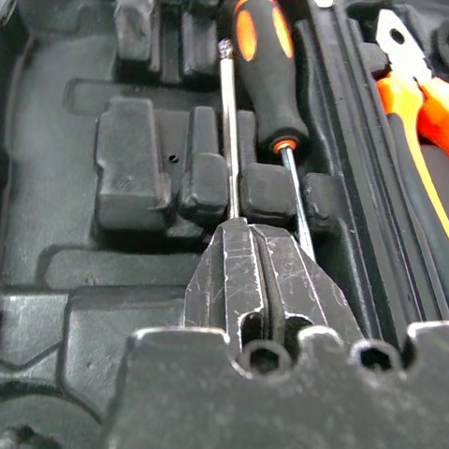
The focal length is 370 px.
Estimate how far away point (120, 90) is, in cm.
15.1
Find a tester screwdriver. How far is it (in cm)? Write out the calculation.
Position in the image: (263, 46)
Edges: (258, 132), (304, 125)
Apparent span = sqrt((304 - 258)^2 + (132 - 125)^2) = 47 px
Real span ≈ 1.8 cm
Distance = focal length * real span / apparent span = 370 * 1.8 / 47 = 14.2 cm
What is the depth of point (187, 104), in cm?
15.3
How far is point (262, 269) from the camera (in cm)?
7.4
